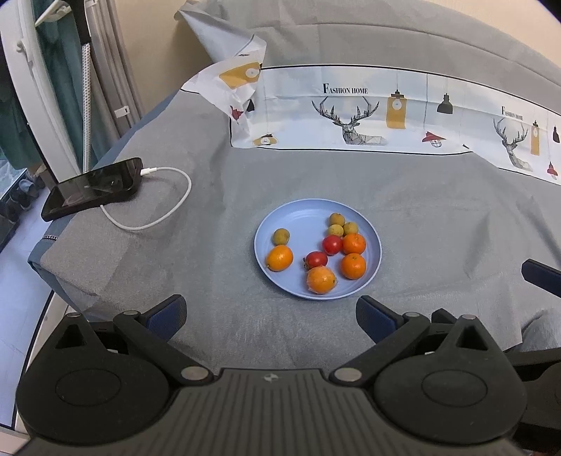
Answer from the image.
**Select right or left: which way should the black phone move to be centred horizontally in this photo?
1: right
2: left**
1

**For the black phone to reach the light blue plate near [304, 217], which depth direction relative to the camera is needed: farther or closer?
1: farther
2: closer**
1

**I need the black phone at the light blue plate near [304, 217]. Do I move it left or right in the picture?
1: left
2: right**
2

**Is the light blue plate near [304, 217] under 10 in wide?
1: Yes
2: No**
1

